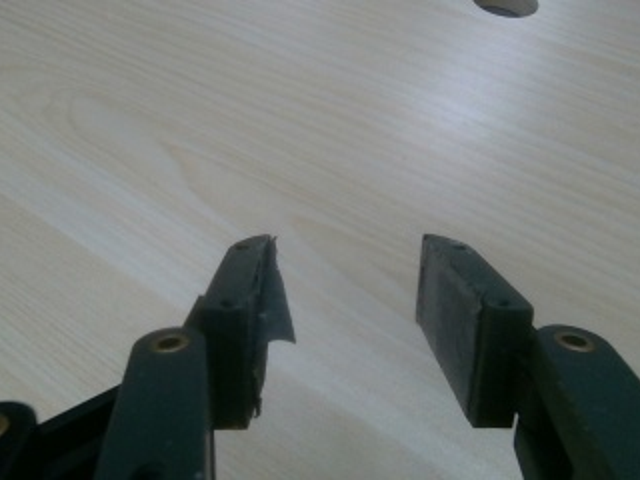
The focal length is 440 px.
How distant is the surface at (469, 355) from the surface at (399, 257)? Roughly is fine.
125 mm

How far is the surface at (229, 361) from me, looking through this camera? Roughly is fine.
73 mm

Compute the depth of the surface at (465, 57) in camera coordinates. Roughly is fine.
293 mm

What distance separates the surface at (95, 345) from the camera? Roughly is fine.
170 mm

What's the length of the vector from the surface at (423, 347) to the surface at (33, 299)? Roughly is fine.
164 mm

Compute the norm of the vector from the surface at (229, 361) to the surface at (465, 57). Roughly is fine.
286 mm

